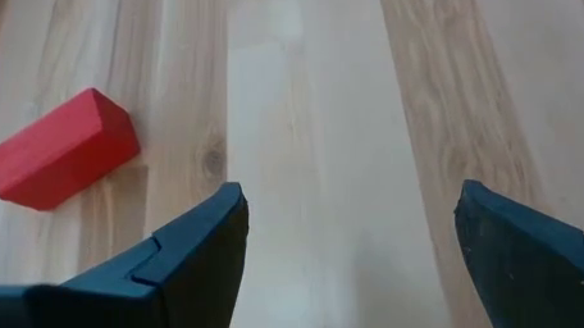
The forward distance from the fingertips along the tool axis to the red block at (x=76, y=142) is 8.5 cm.
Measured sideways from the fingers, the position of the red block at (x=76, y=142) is 12.2 cm left.
